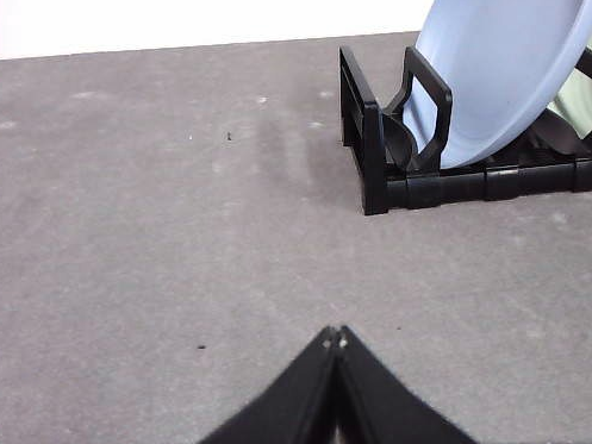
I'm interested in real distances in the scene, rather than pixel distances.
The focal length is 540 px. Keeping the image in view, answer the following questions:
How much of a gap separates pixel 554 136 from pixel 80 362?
1.129 ft

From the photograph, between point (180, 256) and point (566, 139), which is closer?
point (180, 256)

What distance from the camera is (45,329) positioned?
29.4cm

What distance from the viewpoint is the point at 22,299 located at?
31.4cm

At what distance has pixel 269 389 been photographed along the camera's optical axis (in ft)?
0.317

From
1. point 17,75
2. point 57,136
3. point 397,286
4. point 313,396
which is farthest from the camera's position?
point 17,75

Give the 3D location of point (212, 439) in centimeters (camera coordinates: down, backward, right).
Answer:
(3.3, -8.2, -1.2)

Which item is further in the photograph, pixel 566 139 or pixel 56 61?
pixel 56 61

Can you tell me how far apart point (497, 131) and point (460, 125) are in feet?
0.235

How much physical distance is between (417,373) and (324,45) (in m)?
0.505

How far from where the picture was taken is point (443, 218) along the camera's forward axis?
0.351 metres

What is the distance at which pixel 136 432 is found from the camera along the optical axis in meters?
0.237

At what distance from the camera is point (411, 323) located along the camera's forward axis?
0.275 meters

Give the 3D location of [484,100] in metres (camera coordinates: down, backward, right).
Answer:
(-0.085, -0.374, 0.132)

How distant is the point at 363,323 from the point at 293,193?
13.9cm

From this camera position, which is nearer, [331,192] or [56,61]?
[331,192]

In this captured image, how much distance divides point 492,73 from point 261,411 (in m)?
0.347

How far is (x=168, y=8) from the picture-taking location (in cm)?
67.3

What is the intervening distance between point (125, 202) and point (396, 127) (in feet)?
0.659

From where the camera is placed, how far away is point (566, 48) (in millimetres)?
278

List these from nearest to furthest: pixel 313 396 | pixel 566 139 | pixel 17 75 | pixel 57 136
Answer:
pixel 313 396 < pixel 566 139 < pixel 57 136 < pixel 17 75

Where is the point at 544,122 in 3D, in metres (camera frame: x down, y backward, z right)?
(-0.077, -0.406, 0.191)

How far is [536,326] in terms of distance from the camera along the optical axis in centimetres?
26.5
